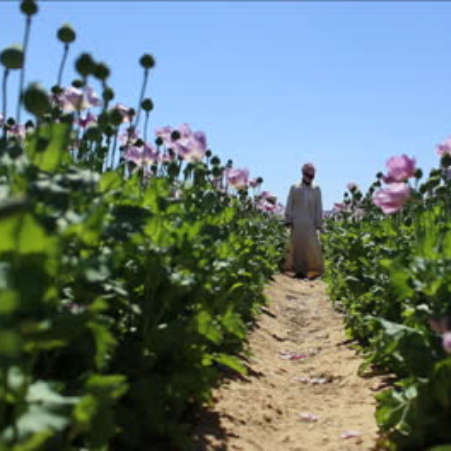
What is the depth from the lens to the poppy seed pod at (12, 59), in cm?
276.9
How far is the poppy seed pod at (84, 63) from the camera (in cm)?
319.7
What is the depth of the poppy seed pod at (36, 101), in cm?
266.6
